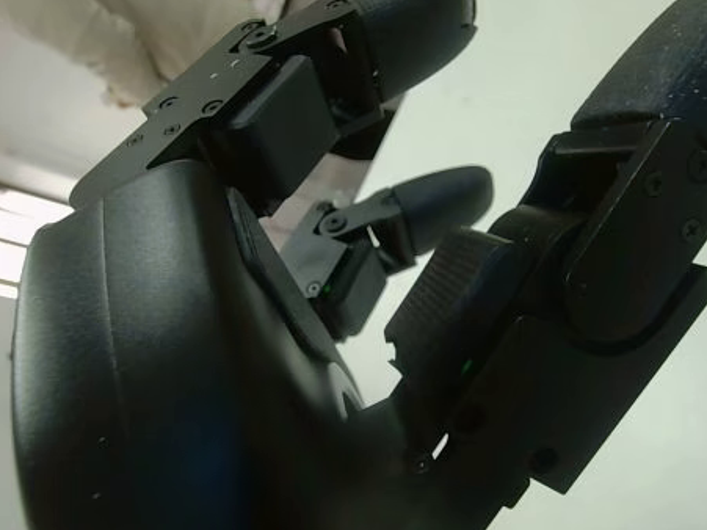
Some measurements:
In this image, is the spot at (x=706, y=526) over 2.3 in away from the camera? yes
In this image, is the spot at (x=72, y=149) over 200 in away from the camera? no
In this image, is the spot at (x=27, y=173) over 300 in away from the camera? no
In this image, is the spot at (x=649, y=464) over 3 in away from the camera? yes
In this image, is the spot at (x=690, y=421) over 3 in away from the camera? yes
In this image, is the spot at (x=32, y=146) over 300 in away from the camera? no
